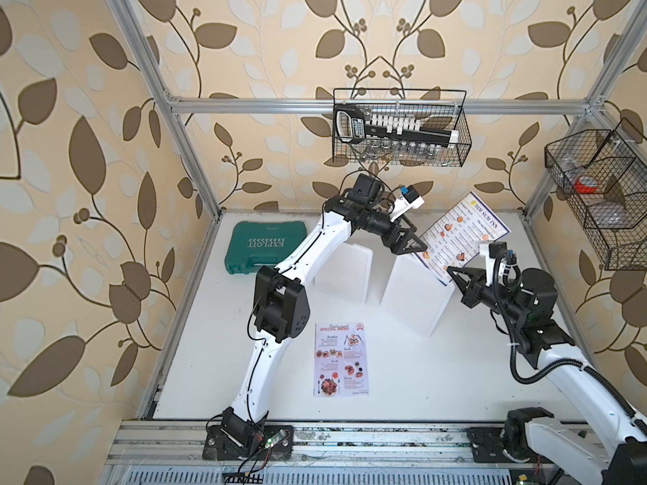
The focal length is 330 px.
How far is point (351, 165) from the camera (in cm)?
111.0
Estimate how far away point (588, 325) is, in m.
0.962
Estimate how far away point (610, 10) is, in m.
0.764
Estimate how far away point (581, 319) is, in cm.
99.9
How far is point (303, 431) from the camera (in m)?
0.776
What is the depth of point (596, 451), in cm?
51.6
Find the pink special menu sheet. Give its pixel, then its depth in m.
(341, 360), 0.881 m
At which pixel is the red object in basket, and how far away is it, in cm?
(581, 187), 82.5 cm
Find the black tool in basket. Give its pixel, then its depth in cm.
(353, 121), 85.1 cm
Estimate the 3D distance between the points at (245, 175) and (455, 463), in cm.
102.3
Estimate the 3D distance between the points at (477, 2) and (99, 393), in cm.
121.5
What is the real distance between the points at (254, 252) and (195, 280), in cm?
23.6
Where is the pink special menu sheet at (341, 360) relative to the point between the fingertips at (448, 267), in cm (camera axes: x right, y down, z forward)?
-25.6, 25.6, 10.2
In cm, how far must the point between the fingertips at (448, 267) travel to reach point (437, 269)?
2.6
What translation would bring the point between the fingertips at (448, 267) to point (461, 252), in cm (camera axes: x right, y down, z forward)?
2.4, -3.7, -2.0
